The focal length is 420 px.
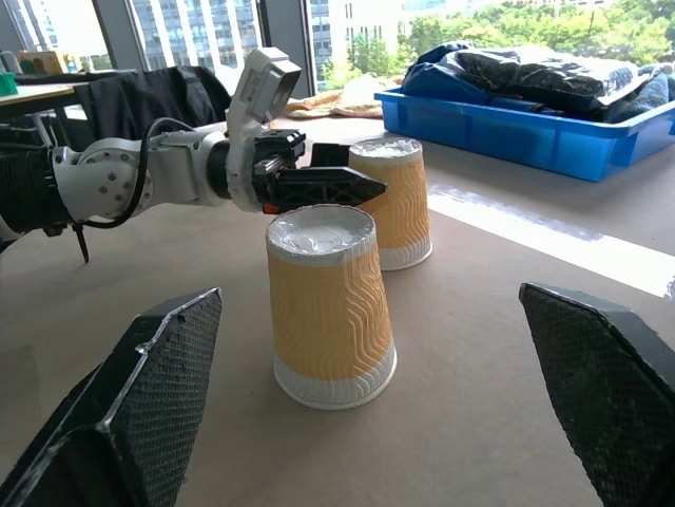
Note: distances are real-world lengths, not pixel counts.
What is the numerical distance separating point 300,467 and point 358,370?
0.05 metres

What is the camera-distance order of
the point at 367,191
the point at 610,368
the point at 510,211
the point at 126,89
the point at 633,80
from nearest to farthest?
the point at 610,368, the point at 367,191, the point at 510,211, the point at 633,80, the point at 126,89

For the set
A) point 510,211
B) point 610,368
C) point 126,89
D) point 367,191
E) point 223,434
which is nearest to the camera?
point 610,368

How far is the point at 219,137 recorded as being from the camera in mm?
331

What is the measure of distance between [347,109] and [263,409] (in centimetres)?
68.2

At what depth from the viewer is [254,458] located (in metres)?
0.20

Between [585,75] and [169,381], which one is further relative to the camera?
[585,75]

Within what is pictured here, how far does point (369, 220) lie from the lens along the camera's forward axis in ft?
0.69

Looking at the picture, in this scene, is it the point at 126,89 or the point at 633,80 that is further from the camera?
the point at 126,89

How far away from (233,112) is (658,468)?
0.30m

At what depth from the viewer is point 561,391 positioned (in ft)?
0.28

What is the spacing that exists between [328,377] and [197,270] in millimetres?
183

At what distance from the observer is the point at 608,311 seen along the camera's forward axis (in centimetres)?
7.5

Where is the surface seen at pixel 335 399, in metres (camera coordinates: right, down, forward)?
(0.001, 0.076, 0.218)

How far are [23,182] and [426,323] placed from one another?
0.30m

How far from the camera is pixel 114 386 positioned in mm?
63

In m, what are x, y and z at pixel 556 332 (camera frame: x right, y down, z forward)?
(0.046, 0.016, 0.087)

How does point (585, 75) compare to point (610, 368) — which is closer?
point (610, 368)

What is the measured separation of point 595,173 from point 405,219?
0.25 metres

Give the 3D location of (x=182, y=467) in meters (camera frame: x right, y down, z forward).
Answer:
(-0.028, 0.039, 0.076)

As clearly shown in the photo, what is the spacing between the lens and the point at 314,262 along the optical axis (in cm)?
19.2

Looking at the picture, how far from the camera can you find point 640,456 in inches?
2.49

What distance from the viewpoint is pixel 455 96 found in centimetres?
54.2
